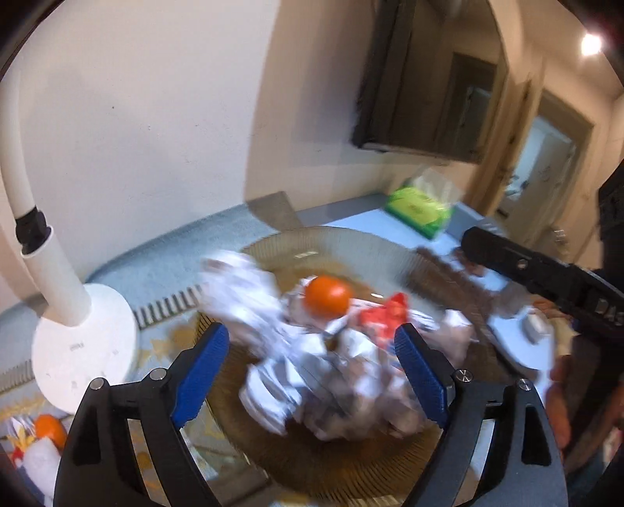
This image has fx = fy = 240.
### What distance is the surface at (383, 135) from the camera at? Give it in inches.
11.0 inches

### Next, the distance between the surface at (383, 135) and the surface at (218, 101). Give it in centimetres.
21.3 centimetres

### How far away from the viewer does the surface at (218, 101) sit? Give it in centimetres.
21.2 centimetres

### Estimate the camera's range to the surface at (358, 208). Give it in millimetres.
496 millimetres

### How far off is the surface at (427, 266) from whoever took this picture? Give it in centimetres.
26.3 centimetres

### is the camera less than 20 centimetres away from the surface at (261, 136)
no

